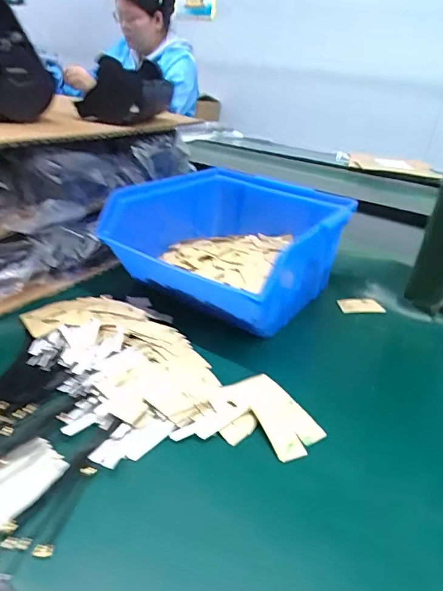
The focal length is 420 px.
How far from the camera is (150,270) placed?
251mm

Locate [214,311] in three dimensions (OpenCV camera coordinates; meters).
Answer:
(-0.004, 0.010, 0.250)

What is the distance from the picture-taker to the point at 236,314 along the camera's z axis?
0.236 meters

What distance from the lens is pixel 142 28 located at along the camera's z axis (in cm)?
146.9

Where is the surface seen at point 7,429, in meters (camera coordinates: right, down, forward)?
(-0.087, 0.054, 0.169)

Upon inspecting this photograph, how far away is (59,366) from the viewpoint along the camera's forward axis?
0.668ft

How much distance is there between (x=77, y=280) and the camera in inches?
11.25

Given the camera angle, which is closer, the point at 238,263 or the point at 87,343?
the point at 87,343

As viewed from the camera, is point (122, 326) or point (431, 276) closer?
point (122, 326)

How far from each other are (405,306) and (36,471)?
9.65 inches

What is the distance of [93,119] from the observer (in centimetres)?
28.9

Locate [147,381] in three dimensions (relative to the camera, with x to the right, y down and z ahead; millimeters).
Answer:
(-34, 40, 195)

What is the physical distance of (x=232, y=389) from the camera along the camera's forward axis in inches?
7.76

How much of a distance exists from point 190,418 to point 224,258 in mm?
122

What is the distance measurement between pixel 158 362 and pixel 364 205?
1.773 feet

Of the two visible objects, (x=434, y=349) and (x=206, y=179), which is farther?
(x=206, y=179)

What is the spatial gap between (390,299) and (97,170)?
0.219 m

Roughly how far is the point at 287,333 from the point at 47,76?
22.8cm

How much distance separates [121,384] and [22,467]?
5.1cm

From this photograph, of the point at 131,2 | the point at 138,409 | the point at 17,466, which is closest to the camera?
the point at 17,466

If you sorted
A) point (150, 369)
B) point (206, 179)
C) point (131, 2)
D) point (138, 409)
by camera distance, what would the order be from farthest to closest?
point (131, 2) → point (206, 179) → point (150, 369) → point (138, 409)

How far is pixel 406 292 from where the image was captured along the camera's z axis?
0.294 meters

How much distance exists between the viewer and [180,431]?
17.7cm
